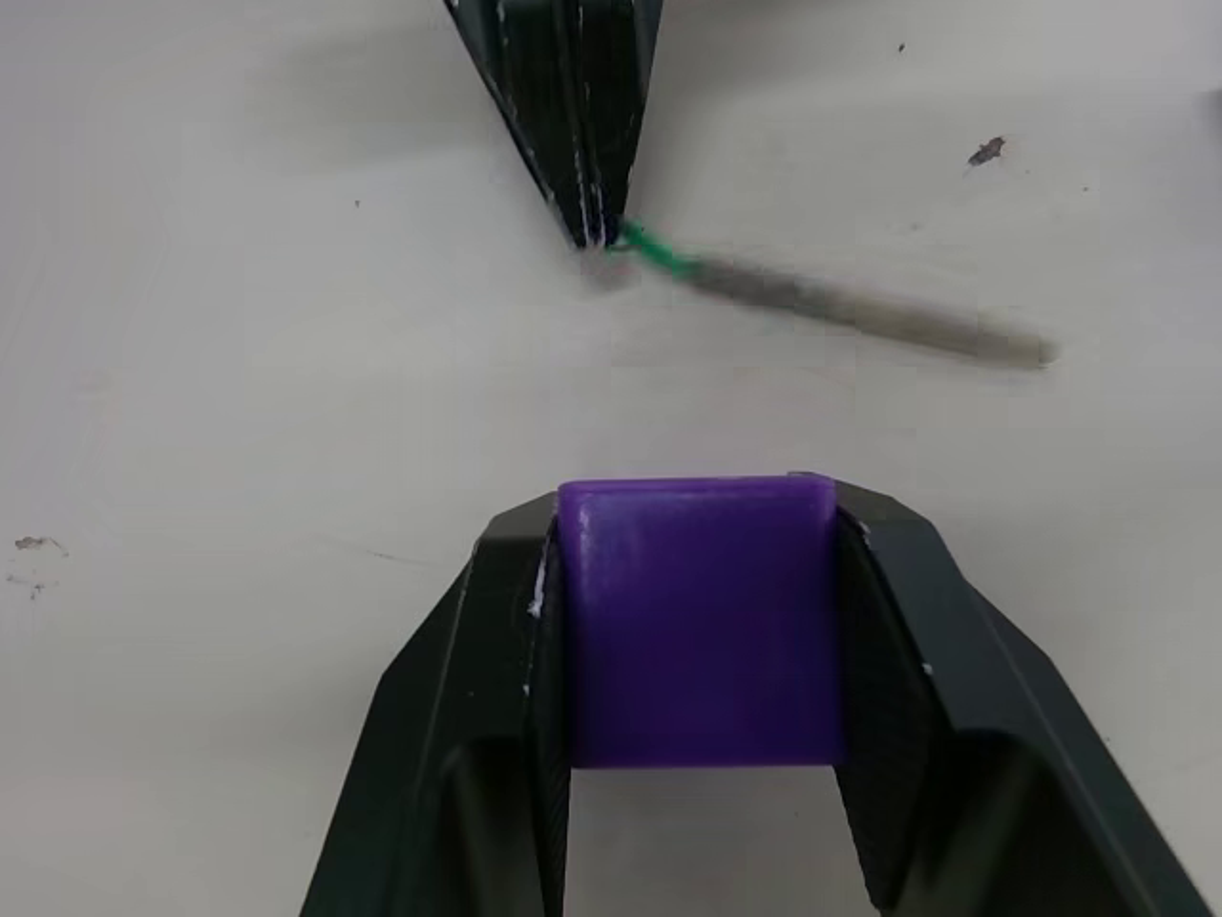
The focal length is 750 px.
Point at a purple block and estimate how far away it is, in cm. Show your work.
Pixel: (701, 619)
Endpoints: (696, 480), (705, 765)
Span in the image = sqrt((705 - 696)^2 + (765 - 480)^2) = 285 px
True span: about 2.9 cm
Depth = focal length * true span / span in the image = 750 * 2.9 / 285 = 7.6 cm
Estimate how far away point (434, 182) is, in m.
0.121
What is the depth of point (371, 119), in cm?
12.5
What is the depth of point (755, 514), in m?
0.079
